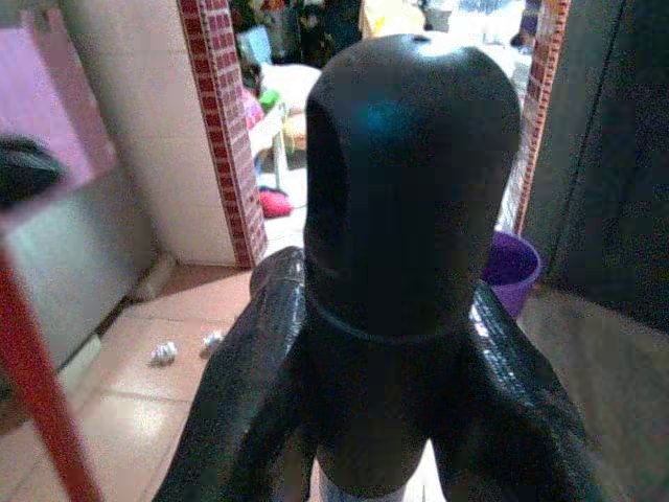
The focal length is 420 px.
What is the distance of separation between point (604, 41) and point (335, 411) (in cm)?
126.0

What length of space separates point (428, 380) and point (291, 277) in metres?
0.029

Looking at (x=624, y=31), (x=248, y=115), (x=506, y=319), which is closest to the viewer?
(x=506, y=319)

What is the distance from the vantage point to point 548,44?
1.110 metres

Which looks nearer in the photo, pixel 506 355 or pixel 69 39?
pixel 506 355

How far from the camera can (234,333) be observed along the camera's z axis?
0.071 meters

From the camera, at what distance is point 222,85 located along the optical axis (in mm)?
1250

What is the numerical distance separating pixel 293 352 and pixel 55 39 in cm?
135.7

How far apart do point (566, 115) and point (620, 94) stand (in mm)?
124

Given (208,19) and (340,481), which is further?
(208,19)

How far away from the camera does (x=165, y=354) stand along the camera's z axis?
3.945 ft

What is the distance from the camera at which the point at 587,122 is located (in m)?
1.113

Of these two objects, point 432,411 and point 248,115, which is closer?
point 432,411

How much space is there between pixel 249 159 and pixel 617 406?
4.160 ft

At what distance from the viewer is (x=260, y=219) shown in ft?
5.268

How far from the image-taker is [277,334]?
2.43 inches

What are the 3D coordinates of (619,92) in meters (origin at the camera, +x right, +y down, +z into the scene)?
(0.697, -0.369, 1.036)

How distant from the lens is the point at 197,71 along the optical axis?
122.0cm

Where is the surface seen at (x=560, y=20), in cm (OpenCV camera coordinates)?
(55.4, -54.6, 103.8)

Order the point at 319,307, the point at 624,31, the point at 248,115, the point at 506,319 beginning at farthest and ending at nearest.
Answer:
the point at 248,115
the point at 624,31
the point at 506,319
the point at 319,307

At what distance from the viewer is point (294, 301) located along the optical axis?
0.070 metres

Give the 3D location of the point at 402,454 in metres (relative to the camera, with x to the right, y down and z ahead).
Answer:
(0.012, 0.037, 0.075)
